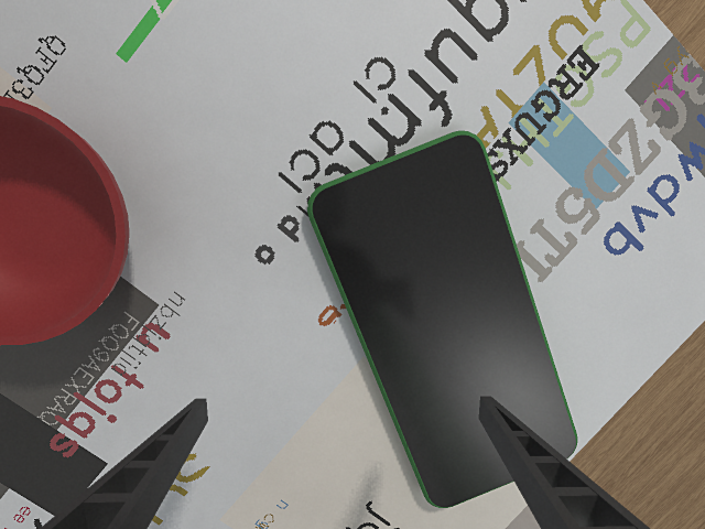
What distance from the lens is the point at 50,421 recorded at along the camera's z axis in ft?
0.538

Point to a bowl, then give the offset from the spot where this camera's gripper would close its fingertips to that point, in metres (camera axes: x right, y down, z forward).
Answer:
(54, 226), offset (-0.114, -0.058, 0.035)

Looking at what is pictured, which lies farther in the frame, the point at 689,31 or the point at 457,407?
the point at 689,31

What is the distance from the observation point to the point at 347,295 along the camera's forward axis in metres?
0.156

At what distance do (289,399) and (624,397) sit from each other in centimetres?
15.9

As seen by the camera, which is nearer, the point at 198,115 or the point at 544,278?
the point at 198,115

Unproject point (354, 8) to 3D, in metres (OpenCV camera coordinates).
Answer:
(0.001, -0.100, 0.147)

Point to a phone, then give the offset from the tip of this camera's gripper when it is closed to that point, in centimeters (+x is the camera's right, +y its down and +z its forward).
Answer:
(442, 309), offset (4.0, -2.4, 4.7)

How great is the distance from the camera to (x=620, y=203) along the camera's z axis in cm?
16.7

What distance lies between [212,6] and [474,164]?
118mm

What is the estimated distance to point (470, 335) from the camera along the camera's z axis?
0.162 m

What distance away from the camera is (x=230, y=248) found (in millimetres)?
158

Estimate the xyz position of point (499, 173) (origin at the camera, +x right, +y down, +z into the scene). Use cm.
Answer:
(6.2, -3.9, 16.1)

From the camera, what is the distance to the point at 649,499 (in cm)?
95.7

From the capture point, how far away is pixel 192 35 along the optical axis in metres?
0.145

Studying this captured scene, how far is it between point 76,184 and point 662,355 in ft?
0.873

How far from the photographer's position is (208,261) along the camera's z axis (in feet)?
0.519

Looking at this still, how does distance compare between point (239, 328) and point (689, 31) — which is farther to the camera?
point (689, 31)

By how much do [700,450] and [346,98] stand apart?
129.0 cm
